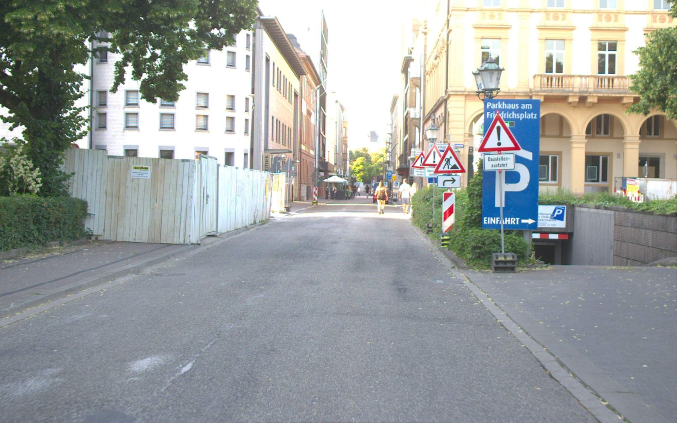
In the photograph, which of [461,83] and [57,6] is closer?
[57,6]

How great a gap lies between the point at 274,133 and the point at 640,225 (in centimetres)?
4490

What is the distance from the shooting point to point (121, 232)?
28653 millimetres

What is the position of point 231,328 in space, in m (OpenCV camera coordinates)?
(-1.14, 1.31, 13.19)

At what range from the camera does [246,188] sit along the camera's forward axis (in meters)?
38.3

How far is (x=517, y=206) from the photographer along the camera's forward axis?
23.7 meters

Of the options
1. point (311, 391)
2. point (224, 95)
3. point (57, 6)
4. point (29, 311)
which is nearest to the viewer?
point (311, 391)

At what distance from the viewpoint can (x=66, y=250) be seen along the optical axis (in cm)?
2425

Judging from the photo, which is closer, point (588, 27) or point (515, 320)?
point (515, 320)

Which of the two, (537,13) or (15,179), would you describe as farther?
(537,13)

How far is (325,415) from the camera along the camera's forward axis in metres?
8.28

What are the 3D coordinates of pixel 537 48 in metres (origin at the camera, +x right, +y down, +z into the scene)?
(12.16, -9.56, 73.02)

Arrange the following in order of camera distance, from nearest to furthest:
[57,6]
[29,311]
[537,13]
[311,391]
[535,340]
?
[311,391] → [535,340] → [29,311] → [57,6] → [537,13]

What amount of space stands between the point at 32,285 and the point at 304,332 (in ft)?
18.9

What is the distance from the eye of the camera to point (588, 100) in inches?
2848

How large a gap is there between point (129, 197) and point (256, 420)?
21145 mm

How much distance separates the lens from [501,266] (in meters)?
23.3

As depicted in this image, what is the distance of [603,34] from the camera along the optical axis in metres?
72.9

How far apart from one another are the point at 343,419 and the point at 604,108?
6720cm

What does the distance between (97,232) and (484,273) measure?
10272 millimetres

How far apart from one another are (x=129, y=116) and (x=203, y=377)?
5742 cm

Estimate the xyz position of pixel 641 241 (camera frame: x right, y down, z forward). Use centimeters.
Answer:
(778, 87, 3077)

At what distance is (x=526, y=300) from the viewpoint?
1727cm
